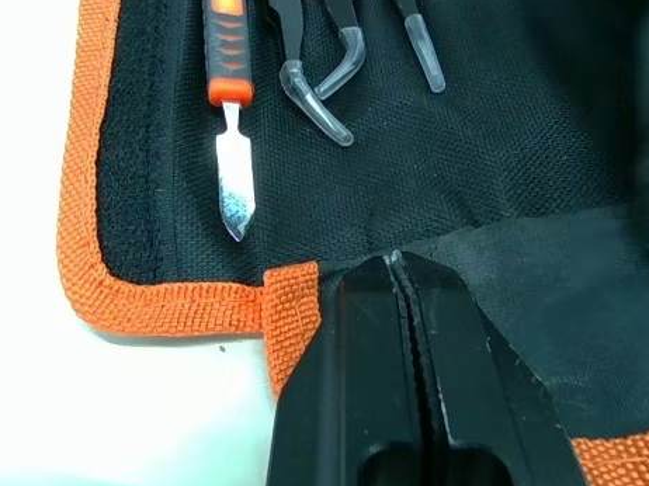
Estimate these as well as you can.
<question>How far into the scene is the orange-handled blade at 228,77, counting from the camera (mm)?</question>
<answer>114 millimeters</answer>
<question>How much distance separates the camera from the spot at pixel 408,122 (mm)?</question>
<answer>117 millimeters</answer>
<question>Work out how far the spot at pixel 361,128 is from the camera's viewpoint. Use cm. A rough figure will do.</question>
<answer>12 centimeters</answer>
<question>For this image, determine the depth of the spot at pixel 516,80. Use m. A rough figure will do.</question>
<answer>0.12 meters</answer>
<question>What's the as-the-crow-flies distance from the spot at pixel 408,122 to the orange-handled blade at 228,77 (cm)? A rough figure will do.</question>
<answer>4 centimeters</answer>
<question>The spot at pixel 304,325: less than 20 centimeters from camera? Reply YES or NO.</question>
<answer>YES</answer>
